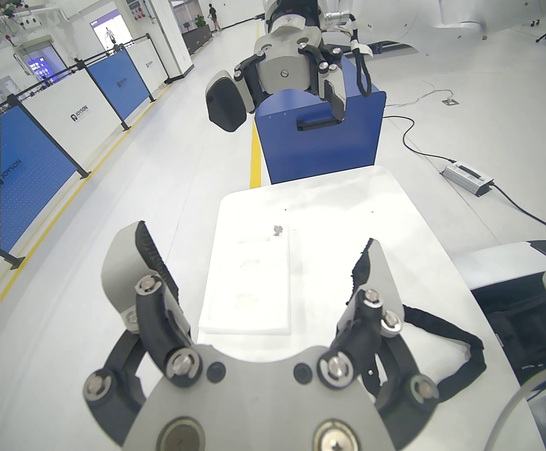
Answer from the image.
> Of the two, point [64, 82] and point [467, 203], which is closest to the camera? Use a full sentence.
When point [64, 82] and point [467, 203] are compared by distance to the camera, the closer is point [467, 203].
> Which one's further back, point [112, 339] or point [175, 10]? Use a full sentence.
Of point [112, 339] and point [175, 10], the more distant from the viewpoint is point [175, 10].
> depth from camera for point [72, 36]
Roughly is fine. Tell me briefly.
The picture puts point [72, 36] at a depth of 361cm.
